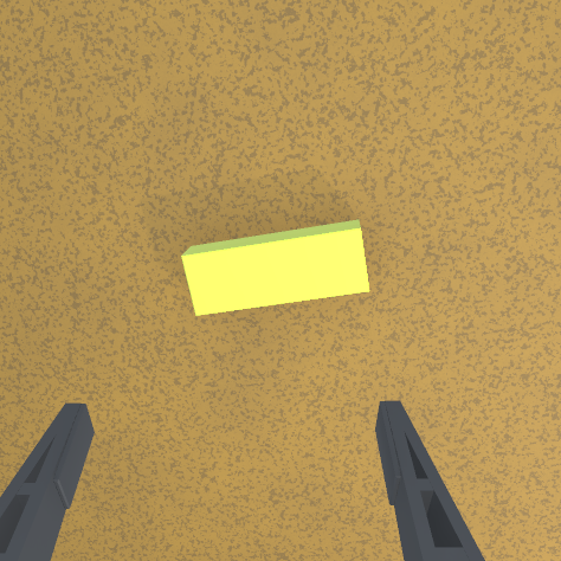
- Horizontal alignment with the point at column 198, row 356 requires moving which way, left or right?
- I'm going with left.
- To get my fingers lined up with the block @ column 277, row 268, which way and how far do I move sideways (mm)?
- My estimate is 12 millimeters to the right.
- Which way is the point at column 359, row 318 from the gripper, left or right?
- Right, as far as I can tell.
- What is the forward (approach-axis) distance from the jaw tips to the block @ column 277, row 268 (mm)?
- It's 105 millimeters.
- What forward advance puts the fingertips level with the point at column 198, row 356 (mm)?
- 111 millimeters forward.
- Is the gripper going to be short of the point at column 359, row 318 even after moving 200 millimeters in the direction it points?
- no
